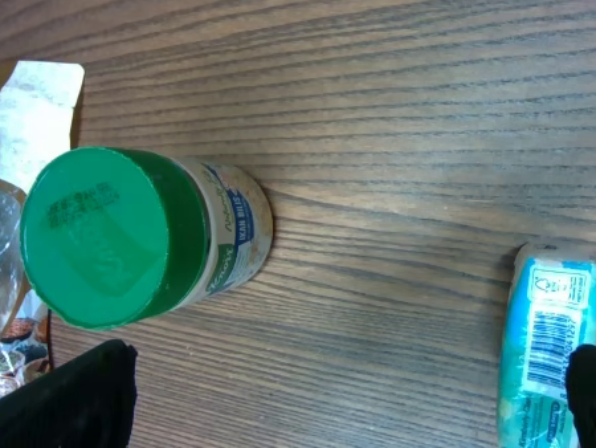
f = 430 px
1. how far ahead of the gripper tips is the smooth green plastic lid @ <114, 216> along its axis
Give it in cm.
6.2 cm
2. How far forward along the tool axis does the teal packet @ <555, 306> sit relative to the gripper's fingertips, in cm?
4.6 cm
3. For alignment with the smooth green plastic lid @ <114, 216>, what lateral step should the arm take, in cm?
left: 8.6 cm
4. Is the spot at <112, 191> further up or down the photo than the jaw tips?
up
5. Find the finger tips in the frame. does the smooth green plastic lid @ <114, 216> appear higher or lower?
higher
